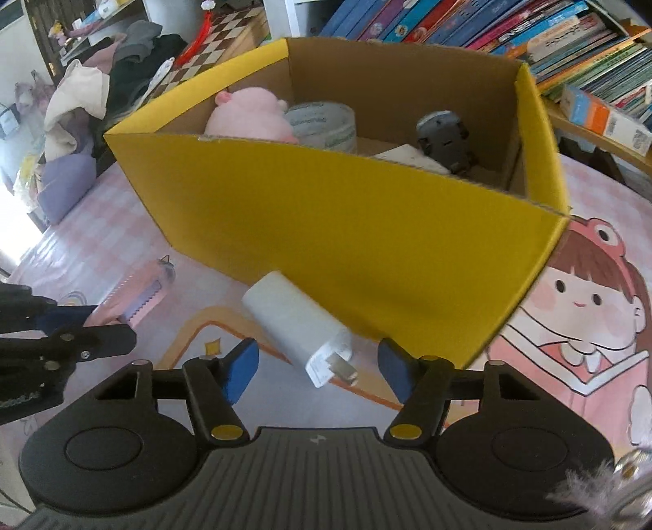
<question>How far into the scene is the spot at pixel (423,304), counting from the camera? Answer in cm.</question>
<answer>11.5</answer>
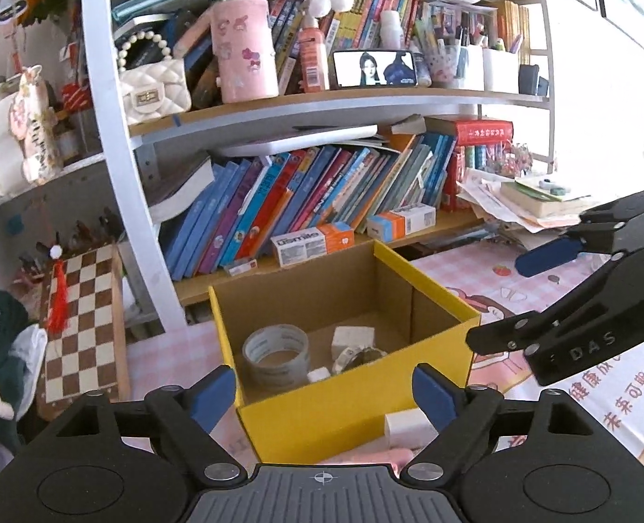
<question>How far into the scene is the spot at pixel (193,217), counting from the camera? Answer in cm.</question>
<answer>57.7</answer>
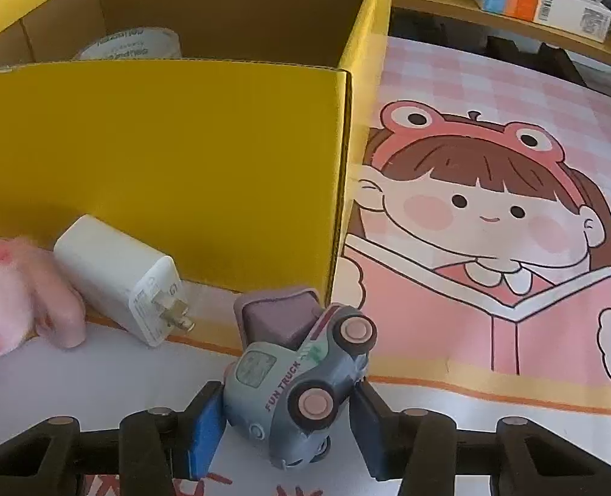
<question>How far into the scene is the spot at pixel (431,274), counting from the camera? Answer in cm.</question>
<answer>22.1</answer>
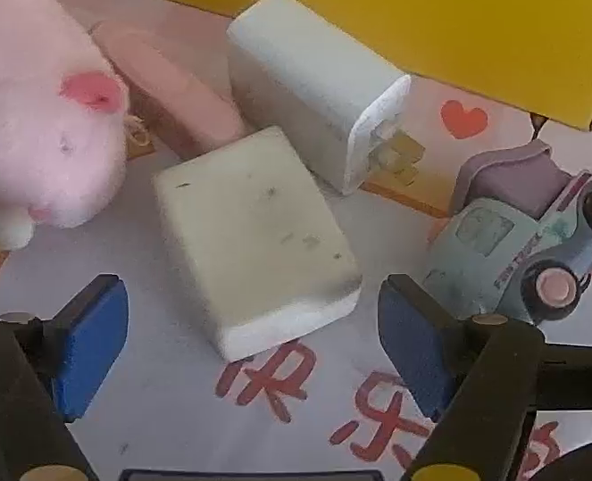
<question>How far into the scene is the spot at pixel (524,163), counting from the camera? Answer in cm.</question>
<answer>17.6</answer>
